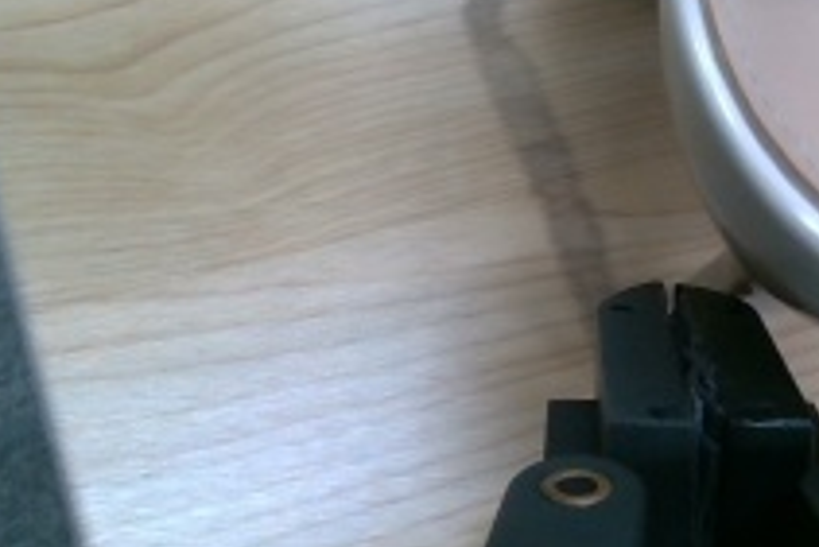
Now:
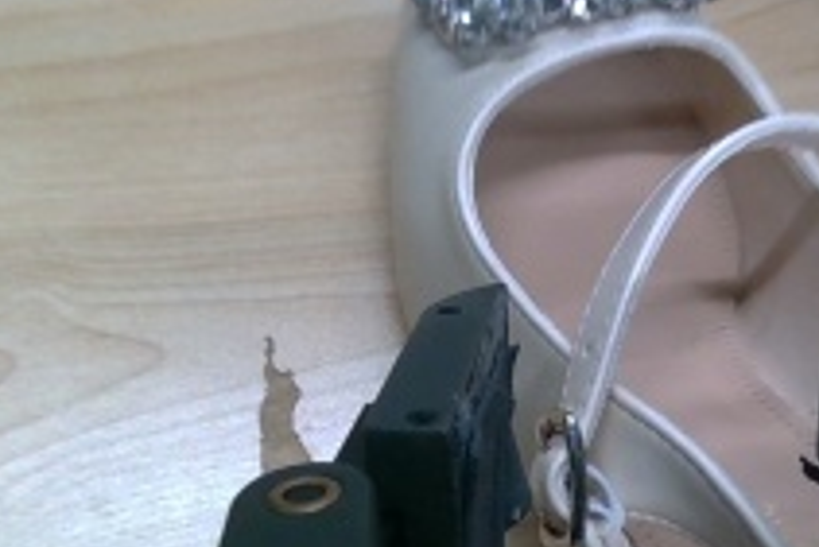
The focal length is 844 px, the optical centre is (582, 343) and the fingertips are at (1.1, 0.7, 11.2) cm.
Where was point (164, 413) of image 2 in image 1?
[361, 16]
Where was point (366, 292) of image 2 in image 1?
out of view
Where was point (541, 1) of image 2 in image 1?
out of view
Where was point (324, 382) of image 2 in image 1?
out of view
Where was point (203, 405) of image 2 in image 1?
[402, 9]
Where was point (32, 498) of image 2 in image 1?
[234, 103]
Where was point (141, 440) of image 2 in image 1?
[344, 43]
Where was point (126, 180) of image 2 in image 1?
out of view
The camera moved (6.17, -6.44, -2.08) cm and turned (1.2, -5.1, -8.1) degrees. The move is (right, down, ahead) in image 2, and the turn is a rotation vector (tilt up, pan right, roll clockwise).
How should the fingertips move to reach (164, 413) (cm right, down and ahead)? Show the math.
In image 1: (361, 16)
Lens distortion: small
Without the rotation = (361, 16) rotated by (-1.2, 5.1, 8.1) degrees = (486, 19)
Parallax in y = 19 - 413 = -394 px
Pixels from centre = 19 - 343 = -324 px
Depth = (focal length · move down - pixels from centre · move ahead) / parallax = (844 · (-6.44) - (-324) · (-2.08)) / (-394) = (-5435.36 - 673.92) / (-394) = -6109.28 / (-394) = 15.5 cm
Right of the camera = (x - centre x) · depth / focal length = (164 - 582) · 15.5 / 844 = -7.7 cm
Down from the camera = (y - centre y) · depth / focal length = (413 - 343) · 15.5 / 844 = 1.3 cm
From the fingertips = (right, down, depth) - fingertips = (-7.7, 1.3, 15.5) - (1.1, 0.7, 11.2) = (-8.8, 0.6, 4.3) cm
Between the fingers? no
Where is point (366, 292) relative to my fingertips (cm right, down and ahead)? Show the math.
In image 1: out of view, so can't triangulate
Depth ≈ 17.1 cm
Right of the camera = (x - centre x) · depth / focal length = (366 - 582) · 17.1 / 844 = -4.4 cm
Down from the camera = (y - centre y) · depth / focal length = (292 - 343) · 17.1 / 844 = -1.0 cm
From the fingertips = (right, down, depth) - fingertips = (-4.4, -1.0, 17.1) - (1.1, 0.7, 11.2) = (-5.5, -1.7, 5.9) cm
Between the fingers? no
